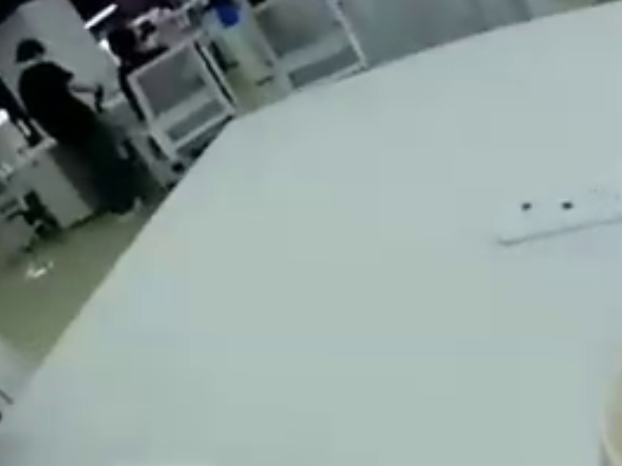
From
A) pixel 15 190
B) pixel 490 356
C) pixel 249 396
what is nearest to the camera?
pixel 490 356

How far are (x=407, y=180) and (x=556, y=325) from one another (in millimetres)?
238

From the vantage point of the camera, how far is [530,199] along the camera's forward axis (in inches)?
14.27

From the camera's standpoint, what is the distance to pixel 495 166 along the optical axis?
425 mm

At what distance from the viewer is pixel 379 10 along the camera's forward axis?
1.125 meters

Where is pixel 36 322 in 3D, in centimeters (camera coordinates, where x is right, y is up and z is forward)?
(-158.4, -51.2, 254.0)

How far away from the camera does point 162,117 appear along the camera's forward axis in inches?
101.93

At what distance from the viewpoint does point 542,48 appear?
0.627 metres

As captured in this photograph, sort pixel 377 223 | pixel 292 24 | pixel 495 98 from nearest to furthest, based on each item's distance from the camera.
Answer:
pixel 377 223, pixel 495 98, pixel 292 24

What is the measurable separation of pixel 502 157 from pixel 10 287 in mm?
3906

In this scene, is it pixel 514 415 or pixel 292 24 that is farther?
pixel 292 24

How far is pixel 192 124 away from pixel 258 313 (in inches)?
97.91

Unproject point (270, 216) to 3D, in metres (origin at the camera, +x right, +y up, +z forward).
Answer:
(-0.042, 0.017, 0.529)

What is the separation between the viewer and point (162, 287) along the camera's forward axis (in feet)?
1.619

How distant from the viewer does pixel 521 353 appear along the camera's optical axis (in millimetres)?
251

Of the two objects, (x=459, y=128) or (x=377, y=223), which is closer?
(x=377, y=223)

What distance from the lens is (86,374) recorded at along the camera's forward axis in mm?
405

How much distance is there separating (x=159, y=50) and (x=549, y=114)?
271.8 centimetres

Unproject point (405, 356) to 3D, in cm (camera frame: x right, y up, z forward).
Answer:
(5.8, -7.0, 28.7)

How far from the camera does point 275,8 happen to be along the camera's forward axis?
88.12 inches

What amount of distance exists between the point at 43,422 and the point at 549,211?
45.0 cm

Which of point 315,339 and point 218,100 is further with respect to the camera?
point 218,100

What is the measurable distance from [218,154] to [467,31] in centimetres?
71.0
